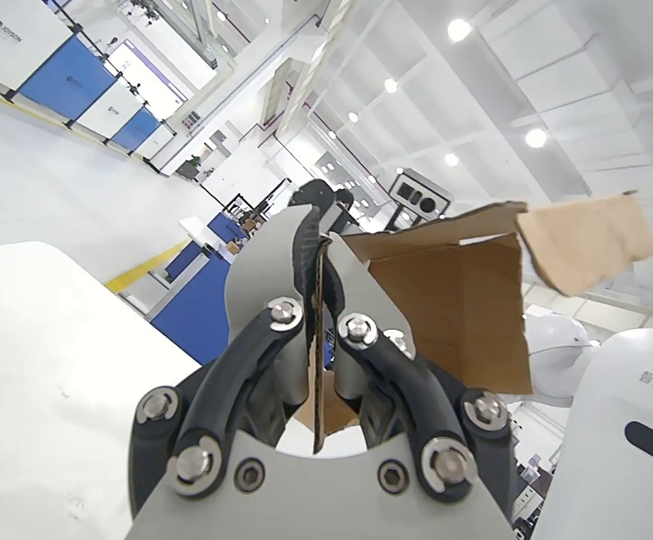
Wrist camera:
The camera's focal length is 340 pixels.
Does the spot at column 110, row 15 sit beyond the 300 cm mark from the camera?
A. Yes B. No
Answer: A
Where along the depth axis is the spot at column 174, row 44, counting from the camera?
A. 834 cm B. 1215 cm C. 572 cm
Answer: C
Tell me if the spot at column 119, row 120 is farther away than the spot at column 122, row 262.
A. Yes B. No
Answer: A
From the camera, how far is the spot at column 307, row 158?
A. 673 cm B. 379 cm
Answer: A
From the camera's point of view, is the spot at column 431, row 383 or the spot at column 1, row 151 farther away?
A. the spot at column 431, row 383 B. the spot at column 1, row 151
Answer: B
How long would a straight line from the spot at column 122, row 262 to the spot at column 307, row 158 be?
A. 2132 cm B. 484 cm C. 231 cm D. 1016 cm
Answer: B
